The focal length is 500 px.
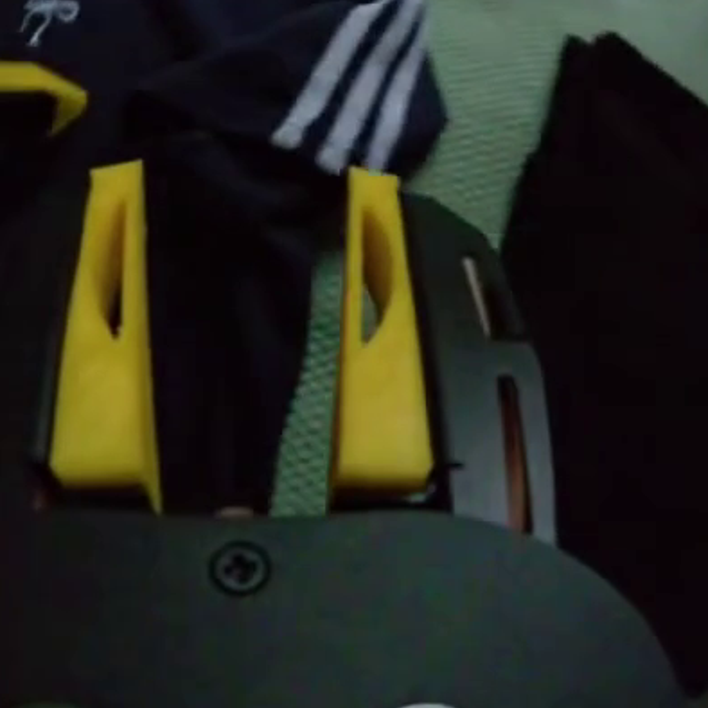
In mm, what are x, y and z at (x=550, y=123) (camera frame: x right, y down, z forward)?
(137, -142, 300)

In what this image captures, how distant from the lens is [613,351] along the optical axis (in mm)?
276

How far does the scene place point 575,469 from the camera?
0.268m

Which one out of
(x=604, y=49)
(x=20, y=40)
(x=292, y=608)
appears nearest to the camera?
(x=292, y=608)

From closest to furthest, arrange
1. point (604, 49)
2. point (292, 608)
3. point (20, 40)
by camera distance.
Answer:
point (292, 608) < point (20, 40) < point (604, 49)

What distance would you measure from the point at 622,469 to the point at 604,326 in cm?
8.3

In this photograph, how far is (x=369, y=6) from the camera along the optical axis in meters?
0.244

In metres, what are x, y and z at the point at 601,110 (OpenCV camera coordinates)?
(0.166, -0.142, 0.281)

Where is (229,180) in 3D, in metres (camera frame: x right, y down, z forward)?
(-0.061, -0.084, 0.231)

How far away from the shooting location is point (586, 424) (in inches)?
10.65

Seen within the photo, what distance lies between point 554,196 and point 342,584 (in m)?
0.277

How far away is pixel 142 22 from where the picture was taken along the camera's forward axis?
24.7 centimetres

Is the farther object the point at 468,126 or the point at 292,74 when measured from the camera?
the point at 468,126

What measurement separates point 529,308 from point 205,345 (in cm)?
17.3

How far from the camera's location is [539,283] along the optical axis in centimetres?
27.7

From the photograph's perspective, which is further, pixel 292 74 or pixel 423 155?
pixel 423 155

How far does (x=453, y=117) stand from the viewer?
29.2 cm

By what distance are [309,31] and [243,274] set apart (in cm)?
13.8

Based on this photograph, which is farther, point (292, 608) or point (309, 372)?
point (309, 372)

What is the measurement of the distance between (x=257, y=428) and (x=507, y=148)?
0.227 metres

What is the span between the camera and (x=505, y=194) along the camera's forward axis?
29.9cm

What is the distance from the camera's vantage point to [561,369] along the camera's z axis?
270 mm

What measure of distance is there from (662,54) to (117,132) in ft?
1.502
